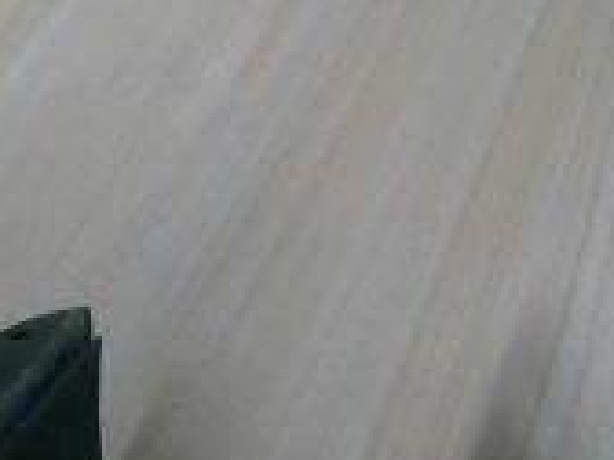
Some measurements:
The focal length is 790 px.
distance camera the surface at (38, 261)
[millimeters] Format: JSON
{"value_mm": 124}
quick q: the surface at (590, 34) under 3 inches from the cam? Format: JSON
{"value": false}
